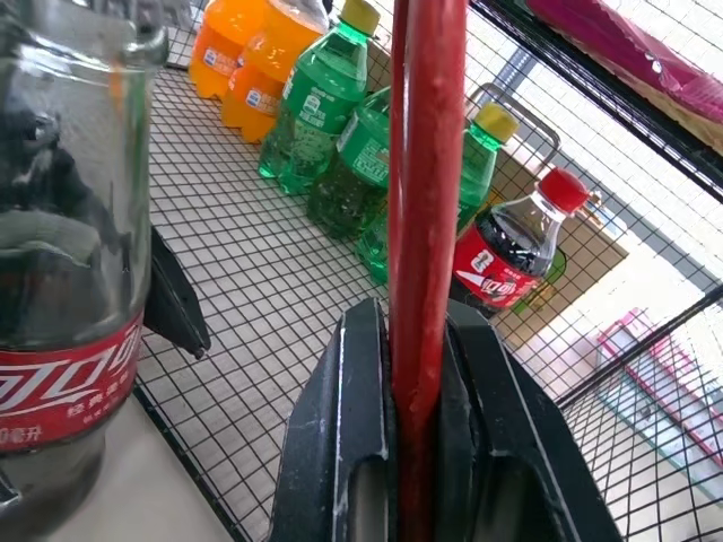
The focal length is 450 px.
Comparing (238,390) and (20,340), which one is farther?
(238,390)

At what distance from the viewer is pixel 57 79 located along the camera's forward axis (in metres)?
0.091

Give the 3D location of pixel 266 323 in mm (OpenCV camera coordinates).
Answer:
(-59, 35, 292)

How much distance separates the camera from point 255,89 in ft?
1.378

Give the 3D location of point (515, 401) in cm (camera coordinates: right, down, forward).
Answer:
(2.2, 1.9, 6.3)

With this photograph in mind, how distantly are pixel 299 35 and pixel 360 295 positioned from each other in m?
0.231

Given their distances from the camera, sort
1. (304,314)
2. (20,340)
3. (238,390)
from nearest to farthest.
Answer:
1. (20,340)
2. (238,390)
3. (304,314)

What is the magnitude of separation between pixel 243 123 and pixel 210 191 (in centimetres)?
11.4

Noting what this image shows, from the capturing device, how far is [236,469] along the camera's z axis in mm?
215

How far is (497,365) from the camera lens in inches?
2.70

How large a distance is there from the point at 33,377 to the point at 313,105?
304mm

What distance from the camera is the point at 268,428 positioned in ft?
0.782

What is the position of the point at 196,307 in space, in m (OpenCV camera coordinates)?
(-0.056, 0.013, 0.154)

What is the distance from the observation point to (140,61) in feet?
0.333

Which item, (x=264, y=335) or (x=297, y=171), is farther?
(x=297, y=171)

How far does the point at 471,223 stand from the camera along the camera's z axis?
1.068ft

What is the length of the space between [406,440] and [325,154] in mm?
345

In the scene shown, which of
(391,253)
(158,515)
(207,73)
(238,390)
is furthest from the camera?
(207,73)

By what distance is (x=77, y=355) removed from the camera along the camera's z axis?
0.113 meters

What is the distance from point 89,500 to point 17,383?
10.0 centimetres

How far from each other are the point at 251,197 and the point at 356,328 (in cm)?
33.1

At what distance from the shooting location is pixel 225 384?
243mm

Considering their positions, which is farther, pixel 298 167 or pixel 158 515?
pixel 298 167
